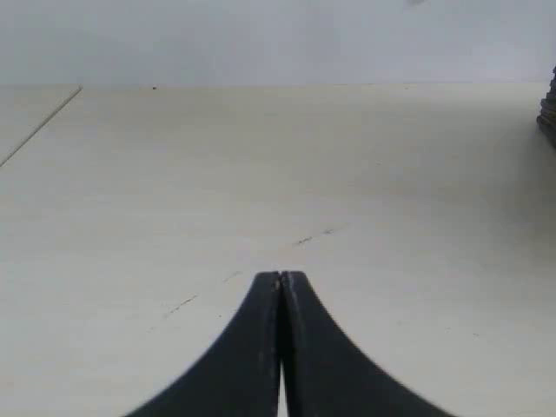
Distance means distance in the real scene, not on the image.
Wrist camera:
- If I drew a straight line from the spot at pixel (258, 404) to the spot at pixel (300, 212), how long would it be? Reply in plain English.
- Looks like 0.351 m.
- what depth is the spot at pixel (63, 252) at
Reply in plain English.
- 0.377 m.
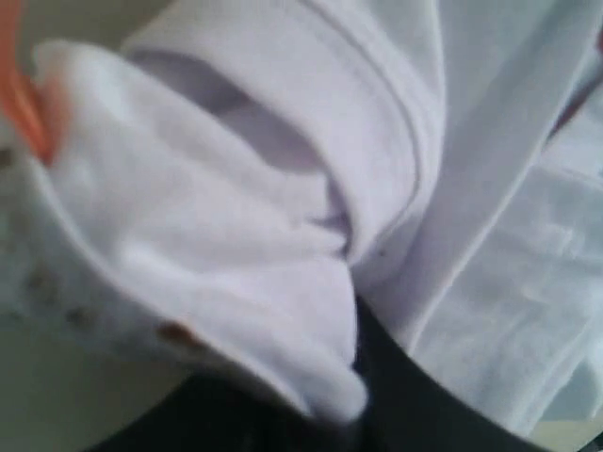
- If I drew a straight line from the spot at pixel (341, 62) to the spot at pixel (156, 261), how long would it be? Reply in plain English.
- Looks like 0.054 m.
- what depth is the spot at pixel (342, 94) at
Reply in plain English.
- 0.096 m.
